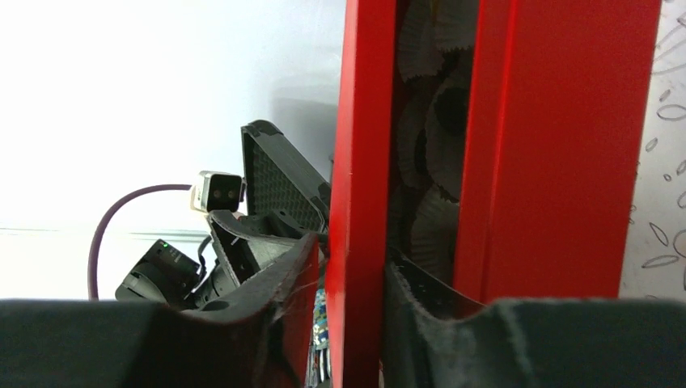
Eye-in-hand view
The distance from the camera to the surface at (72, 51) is 494 mm.
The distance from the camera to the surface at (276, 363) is 64 mm.
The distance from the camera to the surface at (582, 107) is 120 mm.
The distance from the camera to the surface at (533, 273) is 124 mm.
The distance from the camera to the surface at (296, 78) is 558 mm.
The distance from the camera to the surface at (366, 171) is 101 mm.
